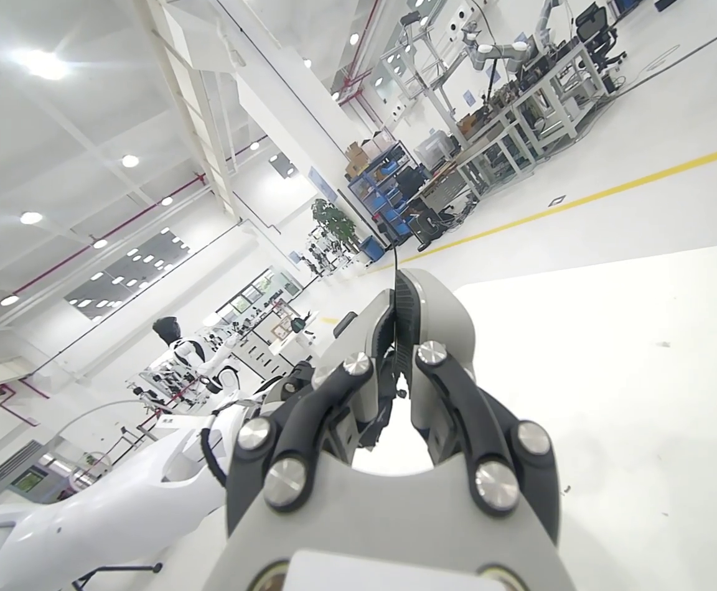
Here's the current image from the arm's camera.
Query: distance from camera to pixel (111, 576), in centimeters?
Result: Approx. 302.1 cm.
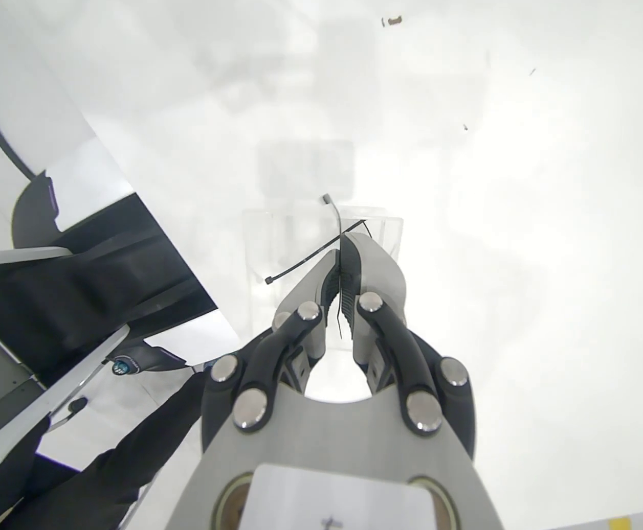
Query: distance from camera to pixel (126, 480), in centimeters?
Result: Approx. 65.8 cm.
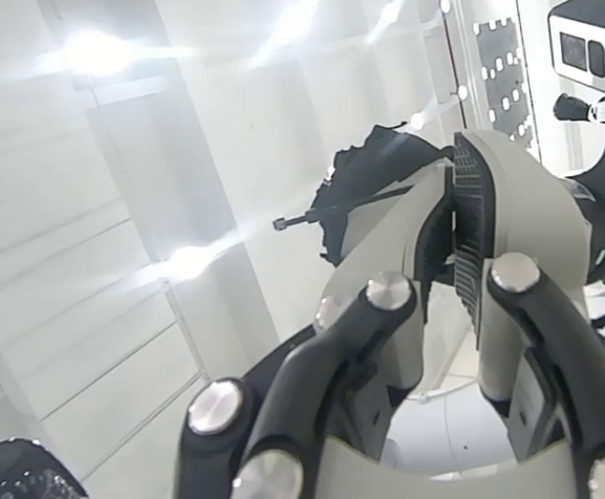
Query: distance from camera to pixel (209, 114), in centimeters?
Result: Approx. 441.2 cm.
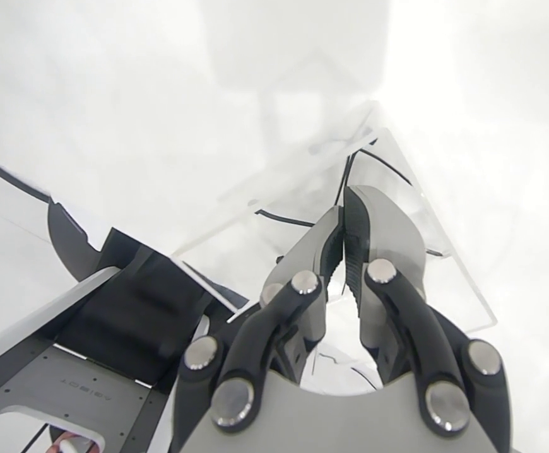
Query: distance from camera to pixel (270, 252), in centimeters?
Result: Approx. 16.4 cm.
